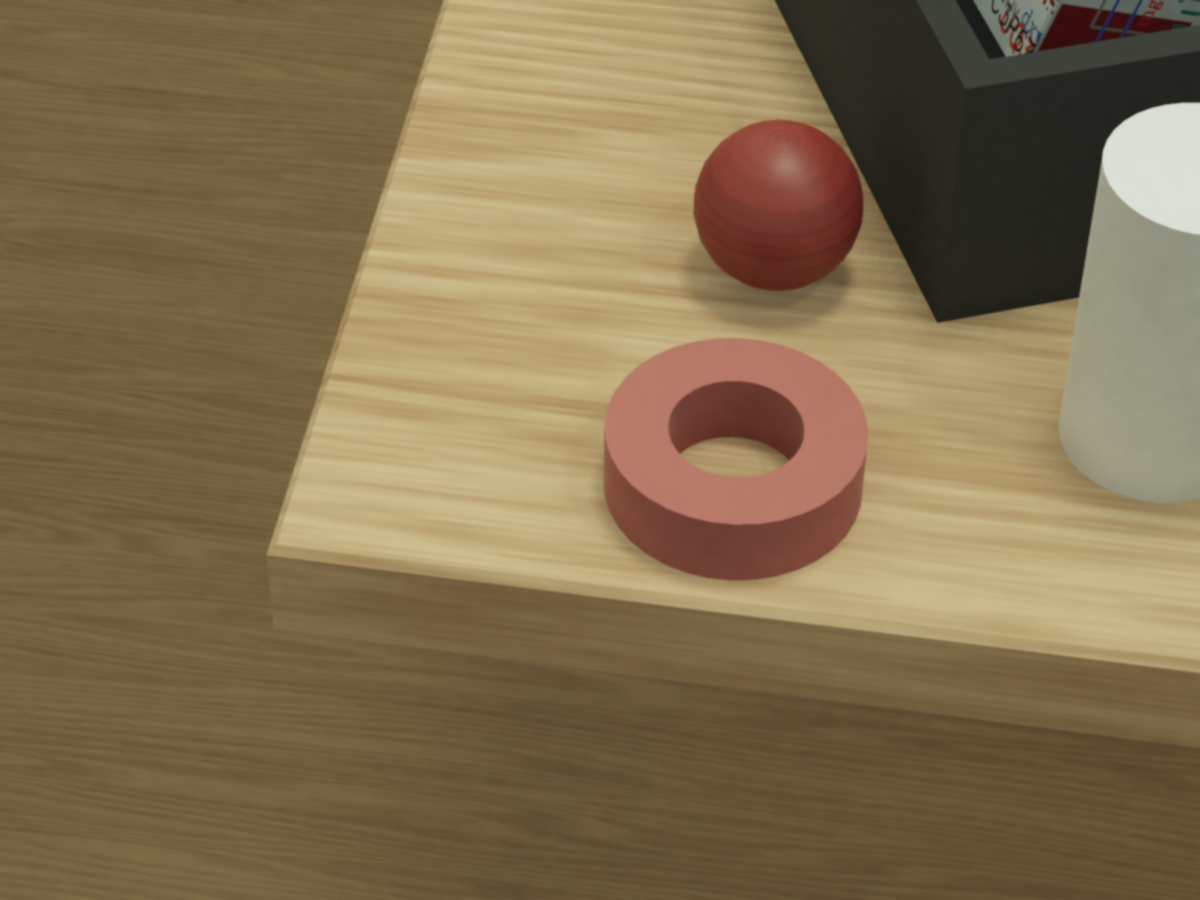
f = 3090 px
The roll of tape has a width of 2.4 inches.
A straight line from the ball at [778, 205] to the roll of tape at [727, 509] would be 3.5 inches long.
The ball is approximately 1.7 inches in width.
